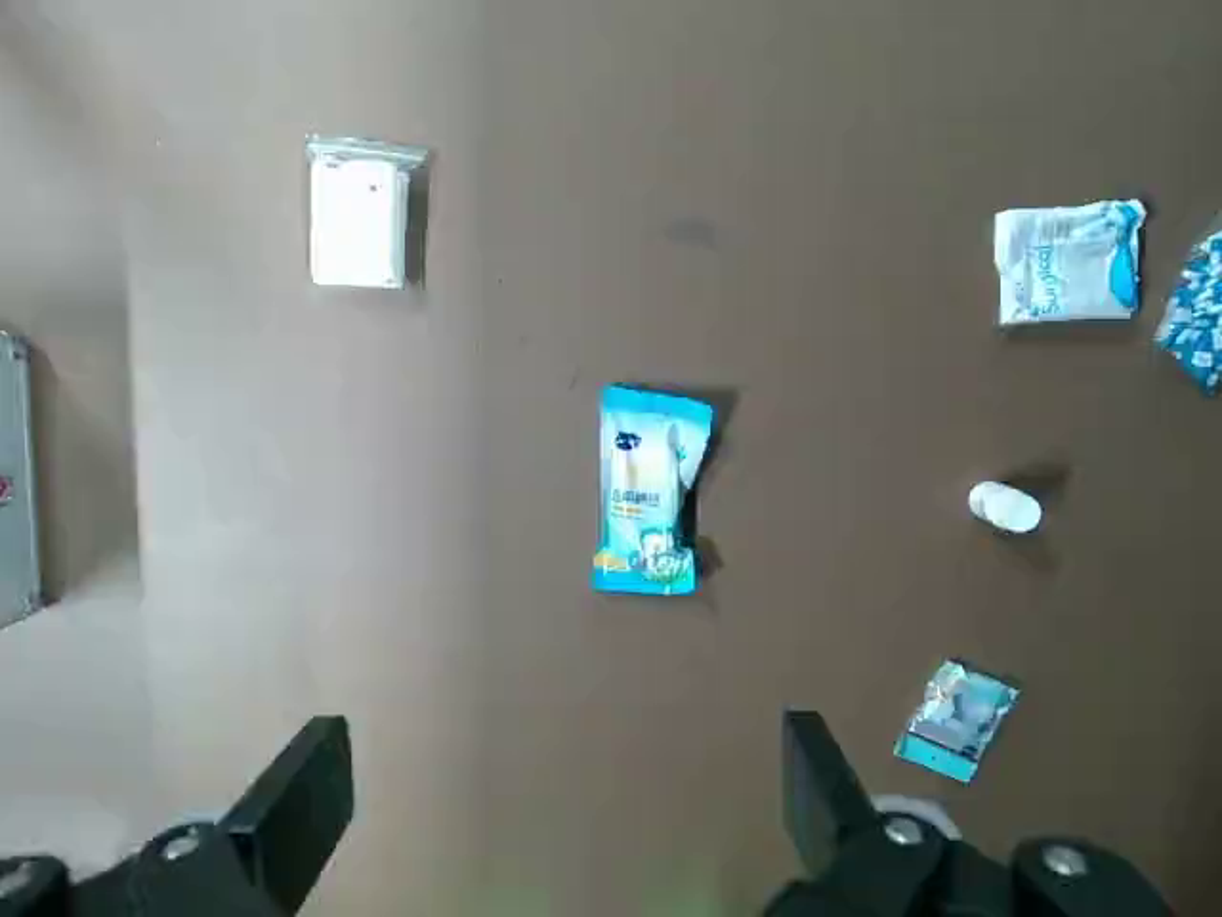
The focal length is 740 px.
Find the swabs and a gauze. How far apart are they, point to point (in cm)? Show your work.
Swabs: pixel (640, 514), depth ≈ 61.8 cm
Gauze: pixel (359, 228), depth ≈ 58.4 cm
Offset in the image plane ≈ 32.0 cm
Depth offset = 61.8 - 58.4 = 3.4 cm
Total distance = sqrt(offset in the image plane^2 + depth offset^2) = sqrt(32.0^2 + 3.4^2) = 32.2 cm
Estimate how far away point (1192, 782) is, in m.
0.659
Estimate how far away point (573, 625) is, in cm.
65.3
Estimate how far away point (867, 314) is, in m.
0.605
